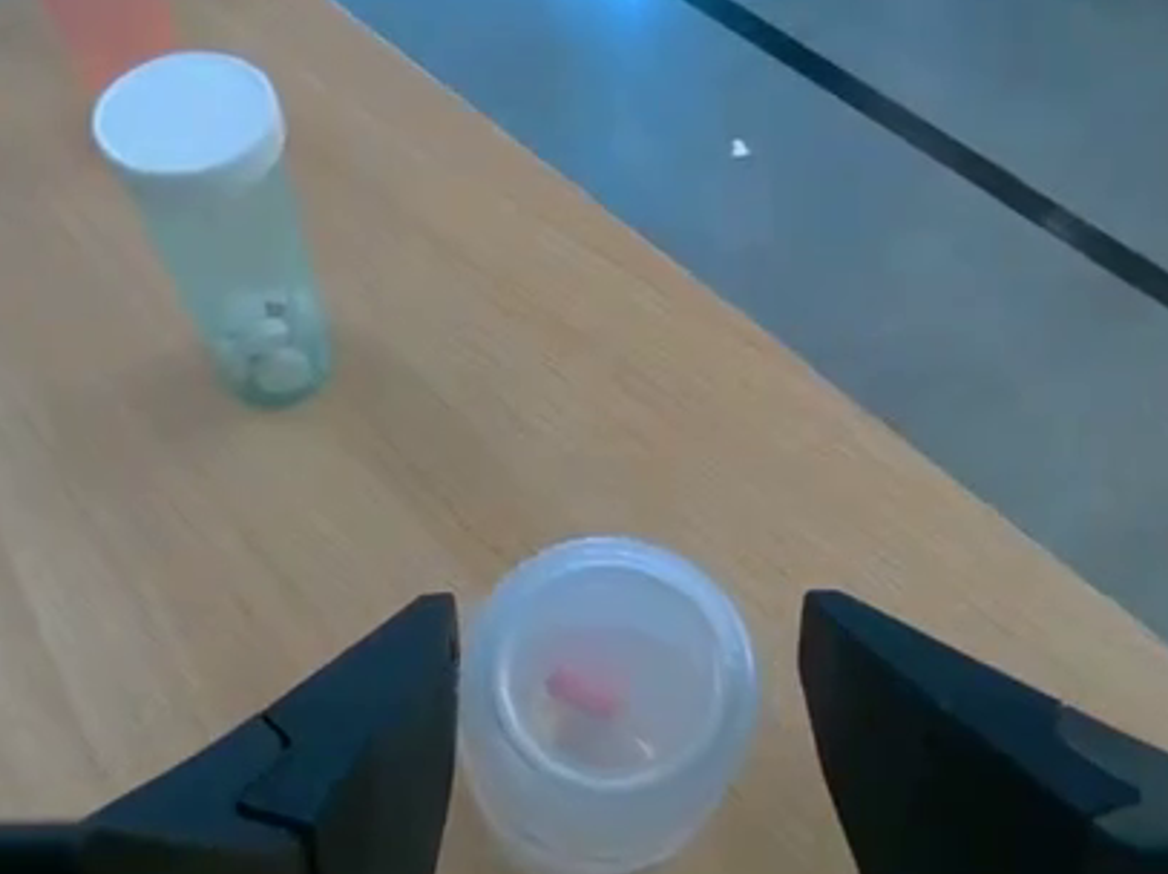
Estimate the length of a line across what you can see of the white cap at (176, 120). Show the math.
True size ≈ 2.6 cm
Opposite edges: (93, 120), (283, 120)
Size in the image = 283 − 93 = 190 px
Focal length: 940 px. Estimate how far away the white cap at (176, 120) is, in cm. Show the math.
Depth = focal length × true size ÷ size in the image = 940 × 2.6 ÷ 190 = 12.9 cm
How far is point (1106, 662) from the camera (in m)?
0.159
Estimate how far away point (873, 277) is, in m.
1.449
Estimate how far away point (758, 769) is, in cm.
14.8
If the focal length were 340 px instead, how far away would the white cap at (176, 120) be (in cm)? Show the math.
Depth = focal length × true size ÷ size in the image = 340 × 2.6 ÷ 190 = 4.7 cm
